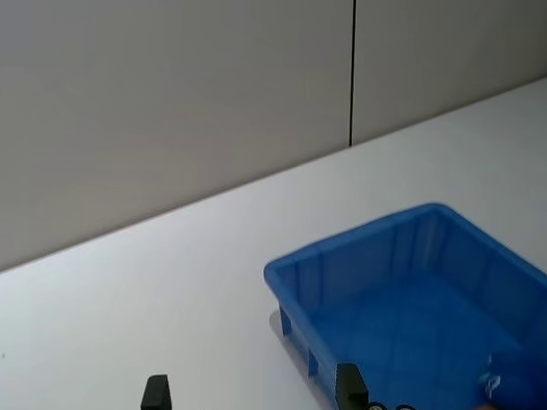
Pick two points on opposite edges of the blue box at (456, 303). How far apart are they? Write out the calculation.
Real span ≈ 18.0 cm
Endpoints: (305, 360), (542, 272)
Apparent span = √((542 - 305)² + (360 - 272)²) = 253 px
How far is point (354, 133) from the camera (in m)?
0.605
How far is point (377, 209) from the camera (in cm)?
48.7
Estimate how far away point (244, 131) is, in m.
0.535
